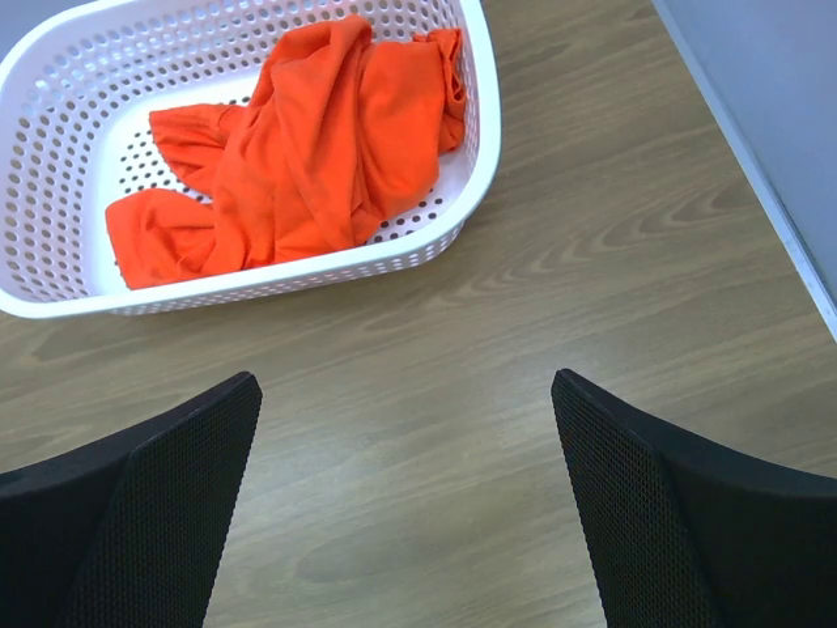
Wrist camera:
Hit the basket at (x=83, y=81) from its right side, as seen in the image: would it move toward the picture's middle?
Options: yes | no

no

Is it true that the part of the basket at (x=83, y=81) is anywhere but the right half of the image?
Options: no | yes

yes

